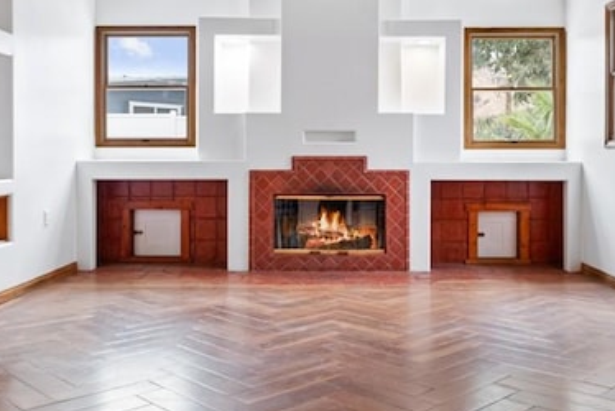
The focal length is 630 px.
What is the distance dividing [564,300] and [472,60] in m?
2.63

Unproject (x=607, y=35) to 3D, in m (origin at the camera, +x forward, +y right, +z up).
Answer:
(4.91, 2.43, 1.37)

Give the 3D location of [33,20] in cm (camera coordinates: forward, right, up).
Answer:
(477, -207, 141)

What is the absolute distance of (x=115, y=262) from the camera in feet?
20.2

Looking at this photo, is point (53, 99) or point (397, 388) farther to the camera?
point (53, 99)

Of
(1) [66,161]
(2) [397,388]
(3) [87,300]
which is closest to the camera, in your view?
(2) [397,388]

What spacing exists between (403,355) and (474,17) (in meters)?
3.93

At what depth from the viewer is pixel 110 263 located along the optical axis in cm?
610

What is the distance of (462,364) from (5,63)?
3615 mm

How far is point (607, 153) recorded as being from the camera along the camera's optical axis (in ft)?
16.3

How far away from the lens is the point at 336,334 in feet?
11.8

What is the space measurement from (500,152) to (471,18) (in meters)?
1.33

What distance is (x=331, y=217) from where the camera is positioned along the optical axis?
5837 millimetres

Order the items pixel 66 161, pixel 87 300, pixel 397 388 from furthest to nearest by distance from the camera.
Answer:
pixel 66 161, pixel 87 300, pixel 397 388

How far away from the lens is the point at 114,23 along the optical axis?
6049 millimetres

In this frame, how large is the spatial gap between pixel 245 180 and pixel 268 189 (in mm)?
224

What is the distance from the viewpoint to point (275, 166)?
18.6 ft

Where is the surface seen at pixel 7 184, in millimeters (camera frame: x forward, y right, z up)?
(4470, -2080, 150)

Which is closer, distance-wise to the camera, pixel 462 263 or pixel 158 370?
pixel 158 370

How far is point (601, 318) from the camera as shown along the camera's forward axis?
3923 millimetres

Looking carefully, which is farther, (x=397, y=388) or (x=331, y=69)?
(x=331, y=69)

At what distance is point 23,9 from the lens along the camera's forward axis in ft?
15.1

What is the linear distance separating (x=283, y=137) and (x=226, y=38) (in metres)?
1.15
